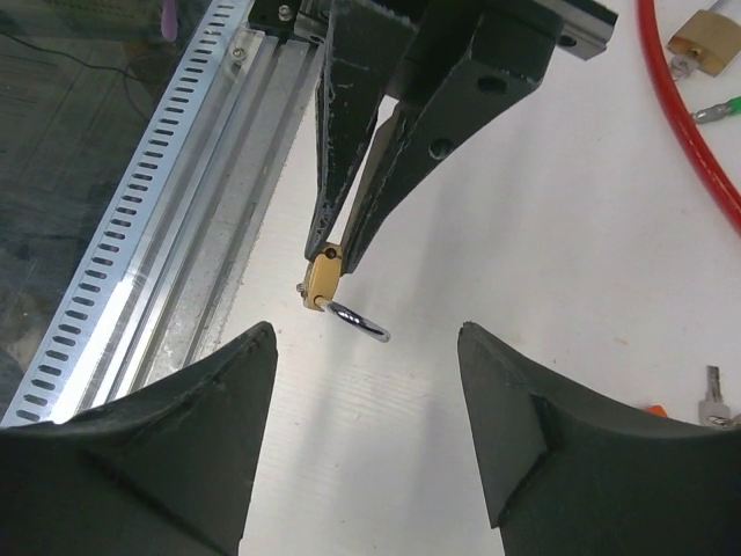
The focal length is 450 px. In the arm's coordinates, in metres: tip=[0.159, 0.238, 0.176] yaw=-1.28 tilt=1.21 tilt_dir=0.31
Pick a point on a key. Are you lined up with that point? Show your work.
Key: pixel (713, 411)
Going straight down, the gripper lands at: (381, 385)
Offset right in the picture ≈ 0.213 m
Offset up in the picture ≈ -0.017 m
Picture right, in the arm's axes = (cos(yaw), sin(yaw)) = (cos(-1.28), sin(-1.28)) = (0.287, -0.958)
Picture up, in the arm's axes = (-sin(yaw), cos(yaw)) = (0.958, 0.287)
Move = offset right × picture right + offset up × picture up = 0.213 × (0.287, -0.958) + (-0.017) × (0.958, 0.287) = (0.045, -0.209) m
Target = tip + move = (0.159, 0.238) + (0.045, -0.209) = (0.204, 0.029) m
Distance to move = √(0.045² + (-0.209)²) = 0.214 m
Lined up (within 0.02 m)? 0.214 ≥ 0.02, so no
